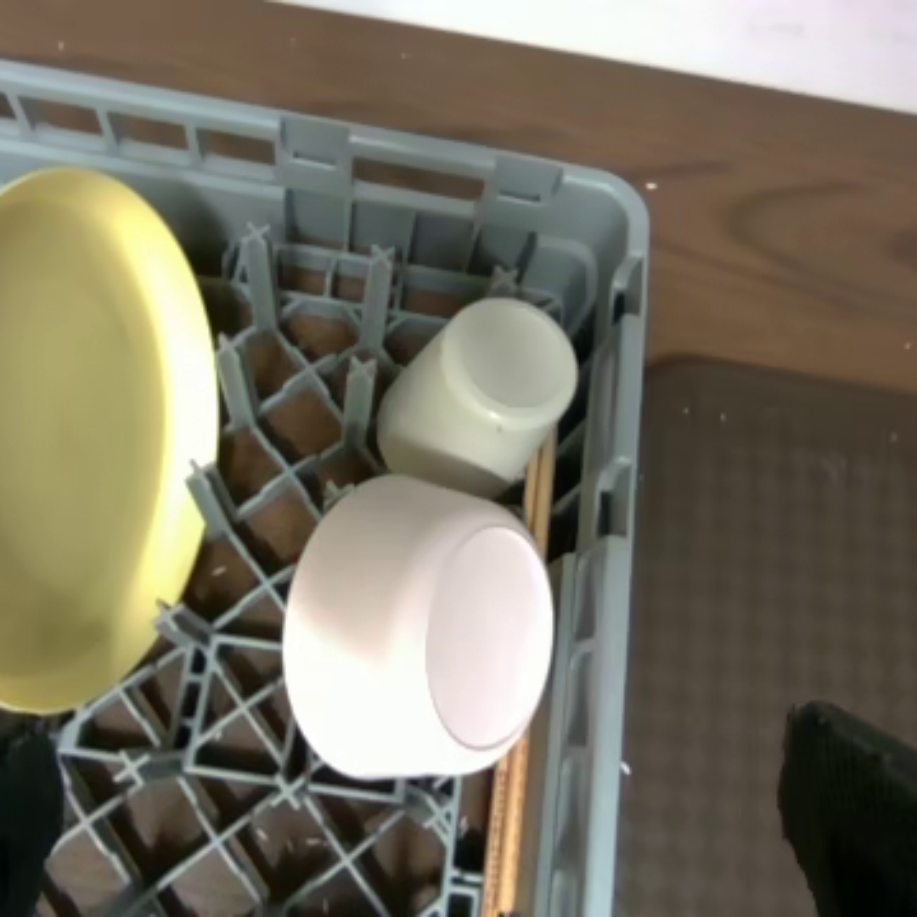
<question>Is the yellow plate at pixel 39,436 leftward or rightward of the gripper?</question>
<answer>left</answer>
<question>Distance between end-effector fingertips and the white bowl at pixel 419,625 in centimeters? Just the number.</question>
<answer>17.7</answer>
<question>Does the small white cup at pixel 477,396 lie on the left-hand or right-hand side of the gripper?</question>
<answer>right</answer>
<question>29 cm forward along the gripper axis — would that still leave it short of the small white cup at pixel 477,396? True or false?</question>
<answer>False.</answer>
